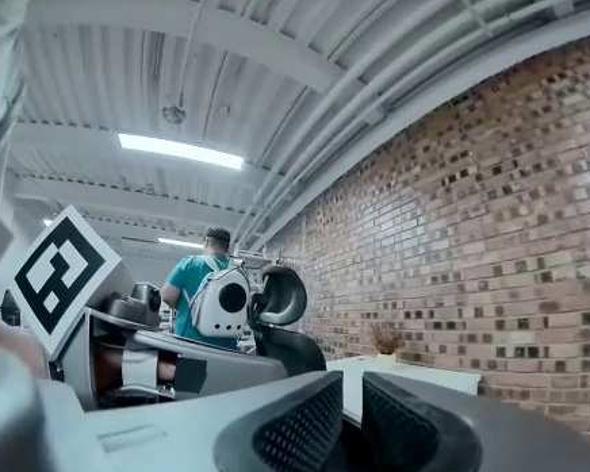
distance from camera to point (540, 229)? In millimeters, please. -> 444 millimeters
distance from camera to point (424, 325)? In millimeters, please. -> 836 millimeters
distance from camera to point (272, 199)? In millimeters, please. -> 2872 millimeters
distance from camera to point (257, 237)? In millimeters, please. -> 4625 millimeters
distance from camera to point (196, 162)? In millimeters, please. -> 2801 millimeters
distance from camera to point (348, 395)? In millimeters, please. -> 591 millimeters
